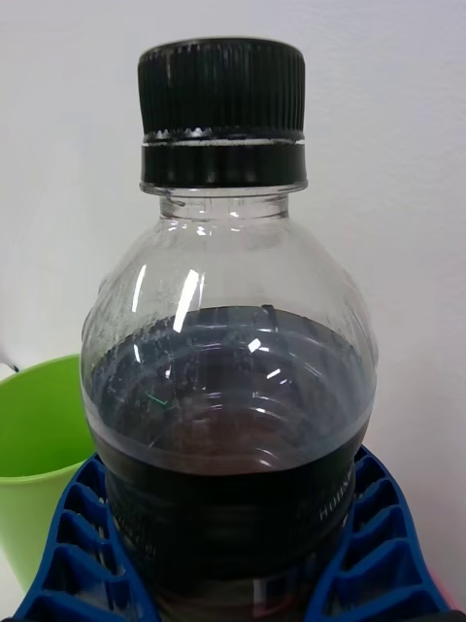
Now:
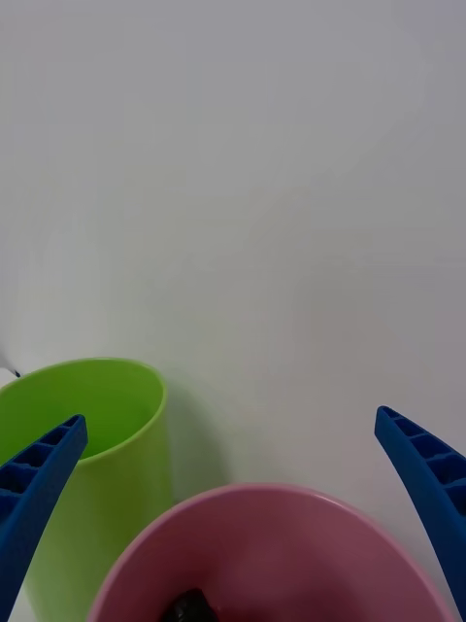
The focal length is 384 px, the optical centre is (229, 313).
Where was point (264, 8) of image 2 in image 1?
out of view
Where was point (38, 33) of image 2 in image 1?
out of view
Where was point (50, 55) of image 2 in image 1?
[15, 24]
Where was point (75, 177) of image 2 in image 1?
[53, 161]
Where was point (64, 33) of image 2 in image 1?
out of view
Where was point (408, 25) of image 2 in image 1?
out of view
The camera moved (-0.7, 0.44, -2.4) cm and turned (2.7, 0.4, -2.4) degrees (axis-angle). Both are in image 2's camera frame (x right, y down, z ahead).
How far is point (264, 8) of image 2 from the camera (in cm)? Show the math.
Match in image 1: out of view, so can't triangulate
Estimated depth ≈ 22.8 cm
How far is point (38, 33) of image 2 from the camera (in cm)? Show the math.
Match in image 1: out of view, so can't triangulate
Estimated depth ≈ 38.8 cm
